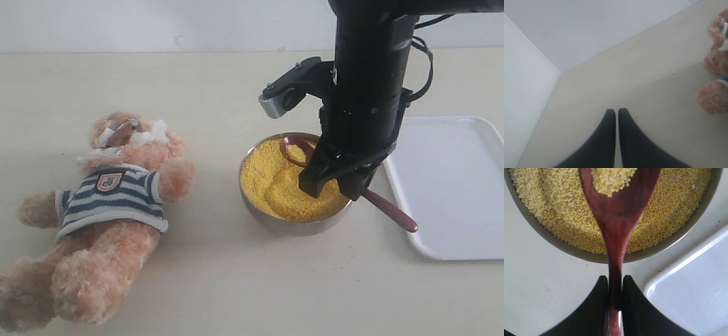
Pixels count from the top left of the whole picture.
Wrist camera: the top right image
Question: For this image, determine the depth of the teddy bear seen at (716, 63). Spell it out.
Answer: Two hundred ninety-four millimetres.

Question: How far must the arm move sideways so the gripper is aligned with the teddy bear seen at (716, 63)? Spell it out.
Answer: One hundred sixty-eight millimetres right.

